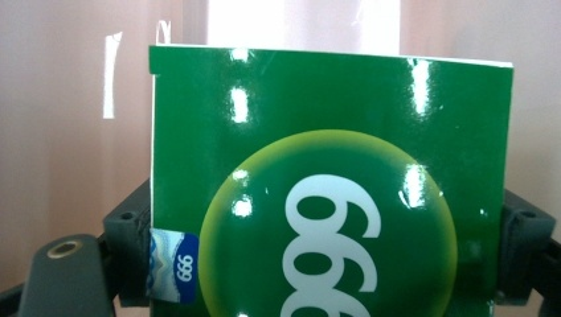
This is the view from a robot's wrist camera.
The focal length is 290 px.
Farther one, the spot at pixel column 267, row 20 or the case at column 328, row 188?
spot at pixel column 267, row 20
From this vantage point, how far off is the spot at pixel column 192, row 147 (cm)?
6.7
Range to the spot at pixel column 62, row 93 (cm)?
19.2
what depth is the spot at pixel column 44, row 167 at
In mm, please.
194
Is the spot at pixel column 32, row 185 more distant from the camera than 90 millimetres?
Yes.
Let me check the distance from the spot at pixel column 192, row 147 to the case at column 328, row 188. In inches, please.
1.3
